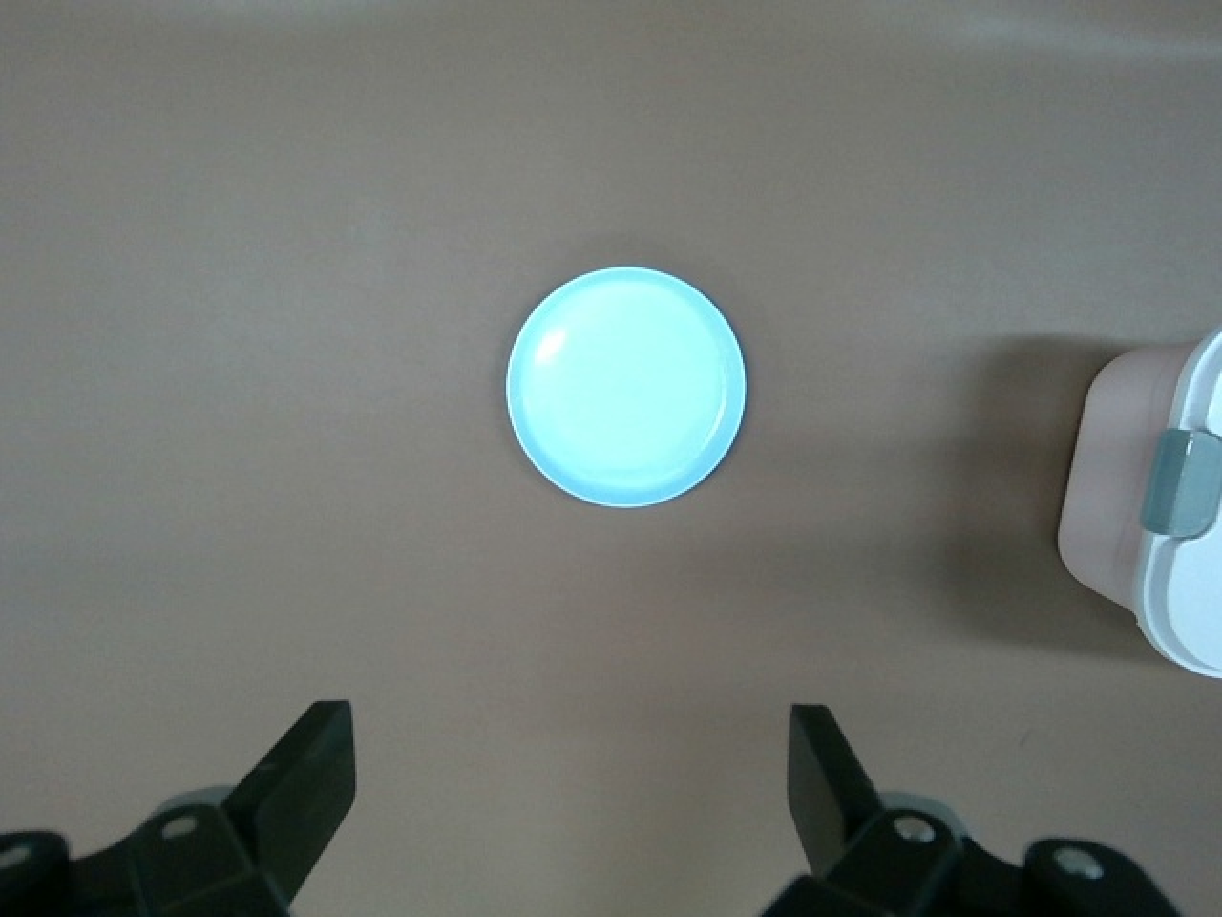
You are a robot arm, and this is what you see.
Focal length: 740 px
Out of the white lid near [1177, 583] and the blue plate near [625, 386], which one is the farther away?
the blue plate
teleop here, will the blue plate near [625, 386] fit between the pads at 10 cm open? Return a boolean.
false
